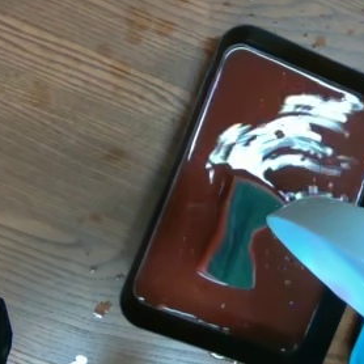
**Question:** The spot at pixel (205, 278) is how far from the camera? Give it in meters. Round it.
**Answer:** About 0.40 m

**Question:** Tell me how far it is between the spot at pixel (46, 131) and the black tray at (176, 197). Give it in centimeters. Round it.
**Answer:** About 13 cm

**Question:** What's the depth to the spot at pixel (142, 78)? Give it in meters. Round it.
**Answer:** About 0.39 m

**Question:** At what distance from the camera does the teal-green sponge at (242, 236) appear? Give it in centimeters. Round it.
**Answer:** About 39 cm

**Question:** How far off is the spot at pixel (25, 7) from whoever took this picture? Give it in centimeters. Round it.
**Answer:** About 38 cm

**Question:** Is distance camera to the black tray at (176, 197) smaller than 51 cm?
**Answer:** Yes

